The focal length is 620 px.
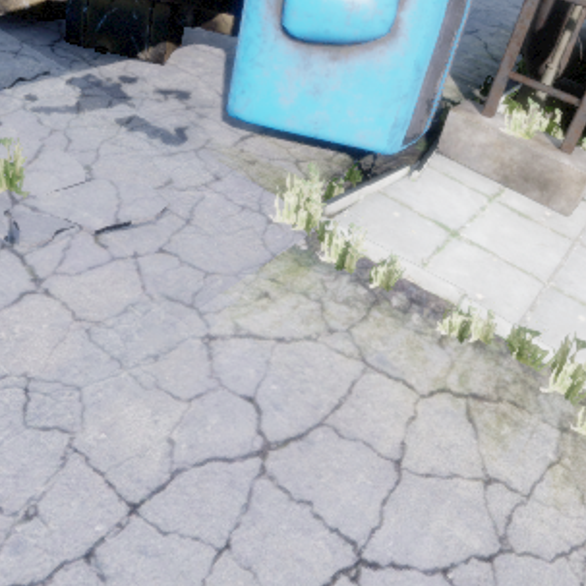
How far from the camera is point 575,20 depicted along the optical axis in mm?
6474

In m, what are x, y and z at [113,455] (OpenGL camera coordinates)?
(-1.07, -0.93, -3.98)

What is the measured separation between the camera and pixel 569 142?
674cm

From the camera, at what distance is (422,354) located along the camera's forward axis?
16.4ft

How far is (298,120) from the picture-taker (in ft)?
19.5

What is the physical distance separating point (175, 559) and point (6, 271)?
8.40 ft

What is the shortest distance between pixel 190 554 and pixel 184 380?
1147mm

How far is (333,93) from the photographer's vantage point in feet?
18.9

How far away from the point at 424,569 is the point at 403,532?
0.72ft

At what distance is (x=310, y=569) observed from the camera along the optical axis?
12.2ft

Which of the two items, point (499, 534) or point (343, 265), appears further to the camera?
point (343, 265)

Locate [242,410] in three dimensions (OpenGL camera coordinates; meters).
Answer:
(-0.33, -0.74, -4.35)

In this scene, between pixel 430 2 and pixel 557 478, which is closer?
pixel 557 478

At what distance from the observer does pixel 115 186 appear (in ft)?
19.1

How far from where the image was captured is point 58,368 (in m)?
4.34

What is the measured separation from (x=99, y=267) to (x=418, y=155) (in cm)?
416

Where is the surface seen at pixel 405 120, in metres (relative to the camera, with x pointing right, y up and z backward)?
(1.14, 1.76, -6.03)

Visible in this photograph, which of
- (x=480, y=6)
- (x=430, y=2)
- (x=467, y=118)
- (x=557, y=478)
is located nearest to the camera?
(x=557, y=478)

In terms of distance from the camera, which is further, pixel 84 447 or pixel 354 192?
pixel 354 192

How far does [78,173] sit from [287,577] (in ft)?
13.2

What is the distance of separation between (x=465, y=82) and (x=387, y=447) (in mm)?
7170

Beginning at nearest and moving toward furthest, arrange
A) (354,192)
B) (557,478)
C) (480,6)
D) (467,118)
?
(557,478), (354,192), (467,118), (480,6)

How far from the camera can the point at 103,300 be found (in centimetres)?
484
